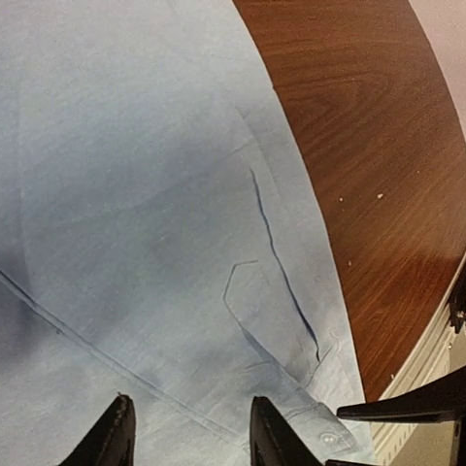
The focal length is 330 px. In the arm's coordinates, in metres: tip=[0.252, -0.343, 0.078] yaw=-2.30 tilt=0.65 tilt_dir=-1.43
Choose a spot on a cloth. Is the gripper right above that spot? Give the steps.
Cloth: pixel (104, 152)
Going straight down, the gripper lands at: (132, 356)
Error right in the image: about -0.016 m
Error up in the image: about 0.098 m
Image right, in the arm's axes = (cos(yaw), sin(yaw)) = (cos(-2.30), sin(-2.30)) = (-0.666, -0.746)
Image up, in the arm's axes = (-sin(yaw), cos(yaw)) = (0.746, -0.666)
Move = error right * image right + error up * image up = -0.016 * (-0.666, -0.746) + 0.098 * (0.746, -0.666) = (0.084, -0.053) m
Goal = tip + move = (0.252, -0.343) + (0.084, -0.053) = (0.336, -0.396) m
Distance to move = sqrt(0.084^2 + (-0.053)^2) = 0.099 m
Lined up (within 0.02 m)? 0.099 >= 0.02, so no
